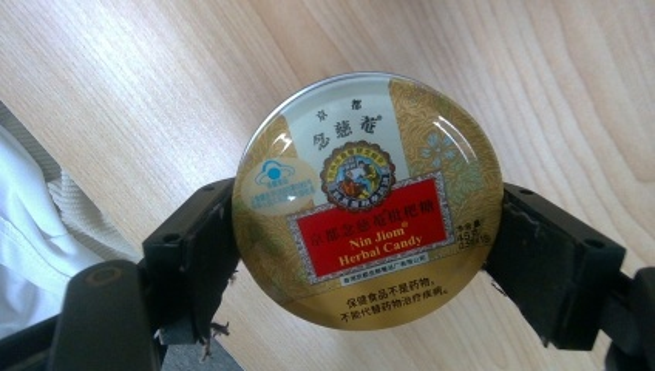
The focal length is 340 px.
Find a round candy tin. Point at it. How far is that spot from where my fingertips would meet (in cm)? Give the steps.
Where the fingertips would meet: at (353, 211), depth ≈ 11.2 cm
Round candy tin: at (366, 197), depth ≈ 8.0 cm
Forward = object depth - fingertip depth = 8.0 - 11.2 = -3.2 cm
Right of the fingertips ≈ 0.1 cm
Down from the fingertips ≈ -0.6 cm
Total distance = sqrt(forward^2 + right^2 + down^2) = sqrt((-3.2)^2 + 0.1^2 + (-0.6)^2) = 3.3 cm
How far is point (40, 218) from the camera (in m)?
0.204
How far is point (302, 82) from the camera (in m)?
0.161
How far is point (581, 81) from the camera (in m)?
0.174
